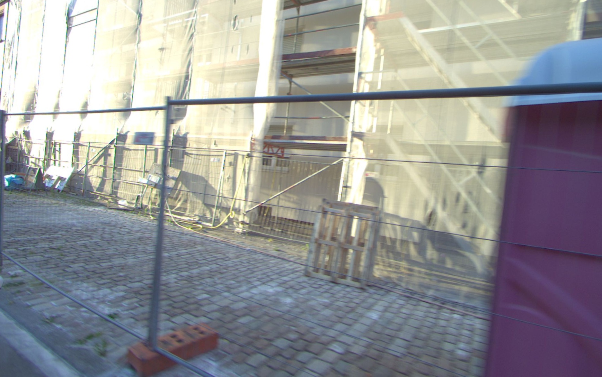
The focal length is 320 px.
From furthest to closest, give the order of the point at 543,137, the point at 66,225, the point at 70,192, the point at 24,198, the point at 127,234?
the point at 70,192 → the point at 24,198 → the point at 66,225 → the point at 127,234 → the point at 543,137

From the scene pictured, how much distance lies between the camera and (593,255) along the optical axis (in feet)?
4.32

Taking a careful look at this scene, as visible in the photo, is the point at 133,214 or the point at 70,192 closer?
the point at 133,214

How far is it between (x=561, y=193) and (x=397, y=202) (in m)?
6.66

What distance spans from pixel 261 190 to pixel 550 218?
352 inches

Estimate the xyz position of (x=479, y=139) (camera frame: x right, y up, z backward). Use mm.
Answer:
(3948, 1038, -7050)

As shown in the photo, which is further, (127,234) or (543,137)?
(127,234)

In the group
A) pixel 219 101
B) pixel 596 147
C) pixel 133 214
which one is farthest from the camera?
pixel 133 214

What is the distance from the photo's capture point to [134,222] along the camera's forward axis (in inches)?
329

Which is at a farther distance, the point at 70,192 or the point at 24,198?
the point at 70,192

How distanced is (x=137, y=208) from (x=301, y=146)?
586 cm

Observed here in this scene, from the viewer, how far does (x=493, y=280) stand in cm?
459

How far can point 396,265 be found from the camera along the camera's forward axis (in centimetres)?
581

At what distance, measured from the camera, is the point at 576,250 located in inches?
52.5

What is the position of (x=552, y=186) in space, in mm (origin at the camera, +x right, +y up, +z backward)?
(1078, 8, -1363)

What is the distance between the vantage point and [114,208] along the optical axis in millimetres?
9887

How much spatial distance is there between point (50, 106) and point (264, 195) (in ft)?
52.4

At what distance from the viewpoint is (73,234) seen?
21.1ft

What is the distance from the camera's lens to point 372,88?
1419 mm

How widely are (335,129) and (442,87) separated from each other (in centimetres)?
767

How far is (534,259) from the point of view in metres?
1.42

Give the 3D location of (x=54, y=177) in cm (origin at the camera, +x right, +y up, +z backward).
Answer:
(-1011, 42, -1297)

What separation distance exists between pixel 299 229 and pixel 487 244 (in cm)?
485
